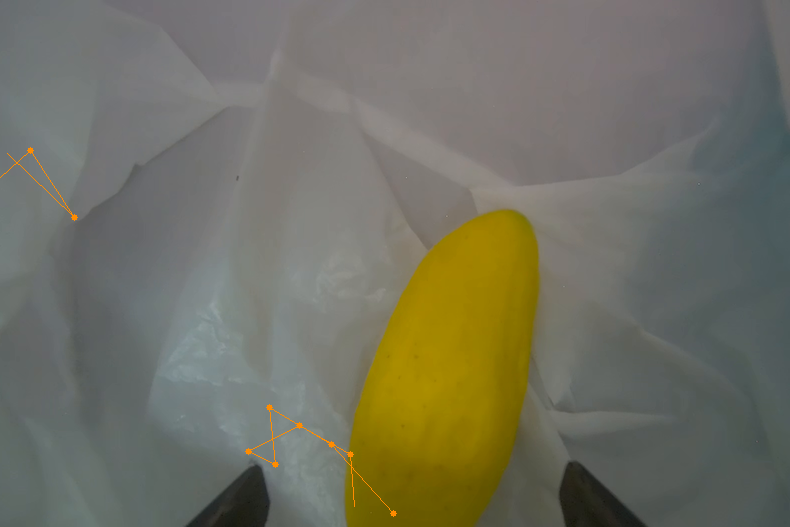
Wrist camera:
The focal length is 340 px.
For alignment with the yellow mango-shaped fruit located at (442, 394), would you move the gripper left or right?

right

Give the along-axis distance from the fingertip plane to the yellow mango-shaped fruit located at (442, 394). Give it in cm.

2.8

